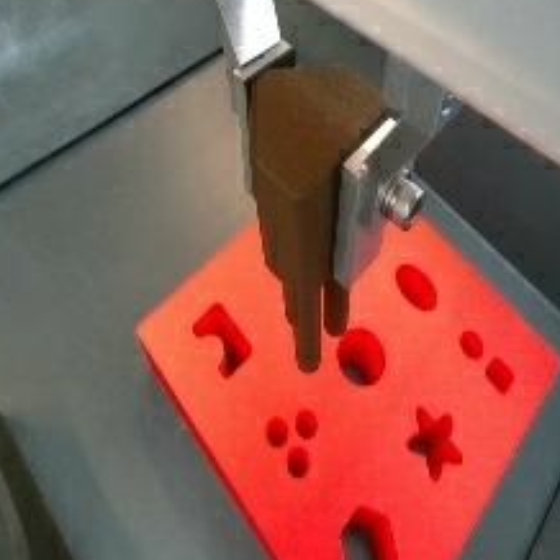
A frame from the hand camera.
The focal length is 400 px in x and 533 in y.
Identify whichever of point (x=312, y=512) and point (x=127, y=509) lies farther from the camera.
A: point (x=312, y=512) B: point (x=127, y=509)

B: point (x=127, y=509)

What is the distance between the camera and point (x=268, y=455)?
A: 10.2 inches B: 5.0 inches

A: 10.2 inches

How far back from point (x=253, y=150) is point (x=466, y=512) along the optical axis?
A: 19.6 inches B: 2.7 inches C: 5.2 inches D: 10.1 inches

C: 5.2 inches

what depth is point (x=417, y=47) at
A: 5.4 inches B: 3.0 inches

B: 3.0 inches

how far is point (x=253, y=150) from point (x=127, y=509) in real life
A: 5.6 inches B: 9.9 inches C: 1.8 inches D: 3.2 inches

B: 9.9 inches

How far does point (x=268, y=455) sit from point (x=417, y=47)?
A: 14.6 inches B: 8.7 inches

B: 8.7 inches

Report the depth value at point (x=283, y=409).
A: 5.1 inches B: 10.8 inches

B: 10.8 inches

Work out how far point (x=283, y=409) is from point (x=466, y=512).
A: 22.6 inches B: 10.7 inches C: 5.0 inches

C: 5.0 inches

